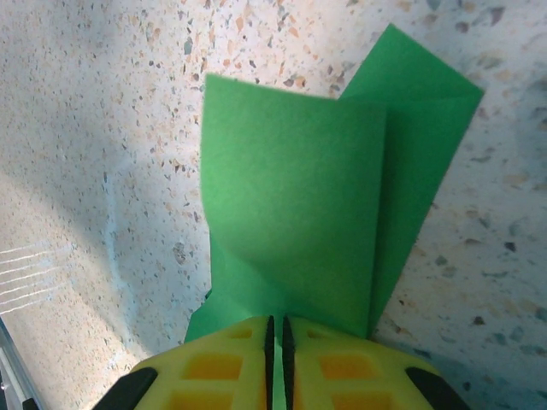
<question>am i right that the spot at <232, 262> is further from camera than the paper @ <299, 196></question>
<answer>Yes</answer>
